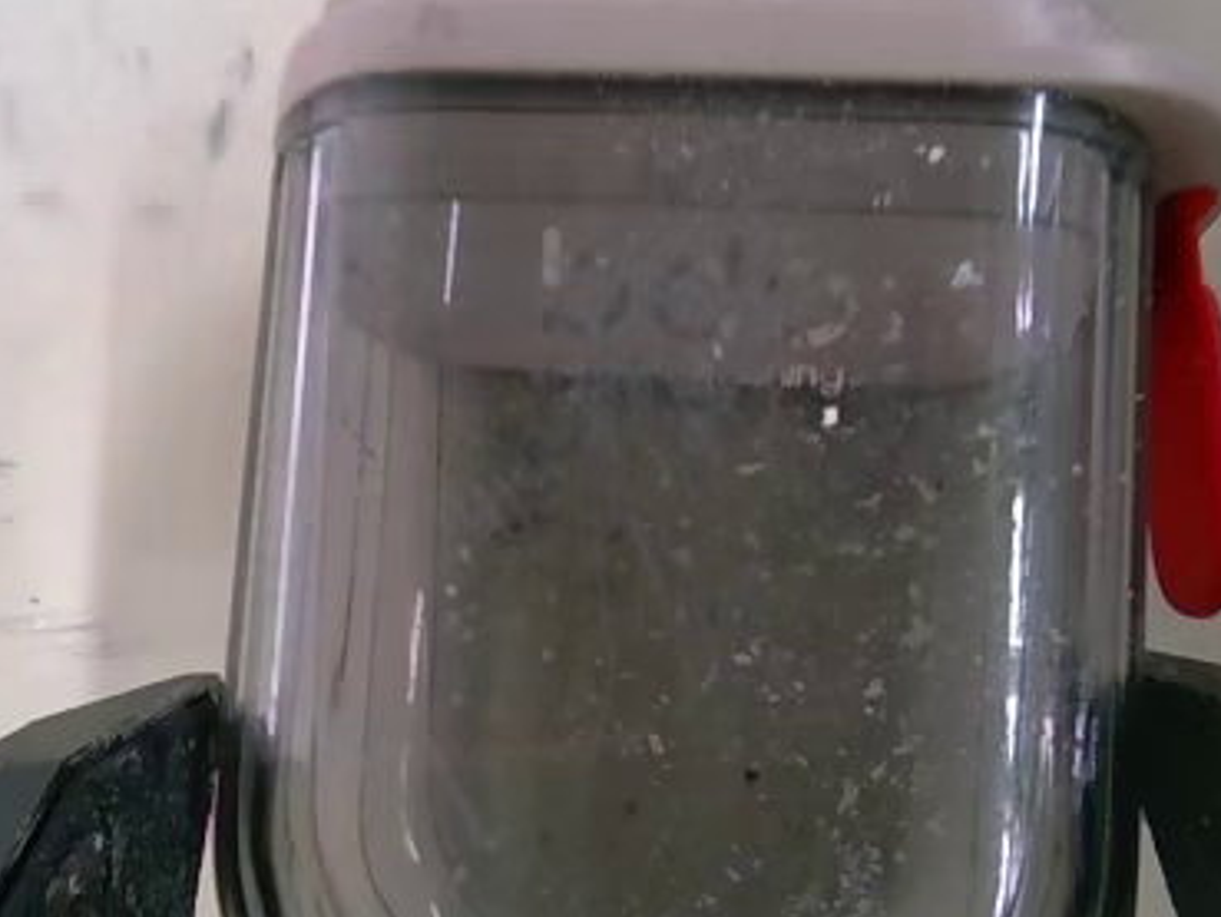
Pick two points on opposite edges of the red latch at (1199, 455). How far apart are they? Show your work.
Real size ≈ 3.1 cm
Edge pixels: (1199, 190), (1199, 617)
Size in pixels = 617 - 190 = 427 px
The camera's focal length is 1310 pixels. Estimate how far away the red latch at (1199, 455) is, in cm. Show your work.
Distance = focal length * real size / size in pixels = 1310 * 3.1 / 427 = 9.5 cm
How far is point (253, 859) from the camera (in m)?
0.092
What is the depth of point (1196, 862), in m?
0.091
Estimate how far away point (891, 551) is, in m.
0.087
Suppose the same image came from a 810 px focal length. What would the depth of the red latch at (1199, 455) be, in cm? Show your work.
Distance = focal length * real size / size in pixels = 810 * 3.1 / 427 = 5.9 cm
